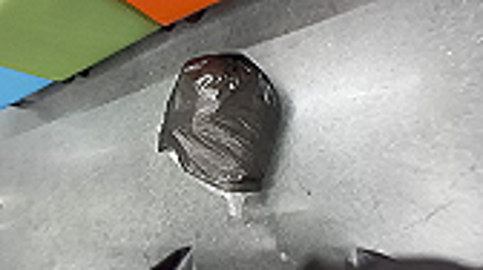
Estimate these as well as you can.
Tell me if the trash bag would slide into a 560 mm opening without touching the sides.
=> Yes
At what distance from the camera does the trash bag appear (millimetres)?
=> 584 mm
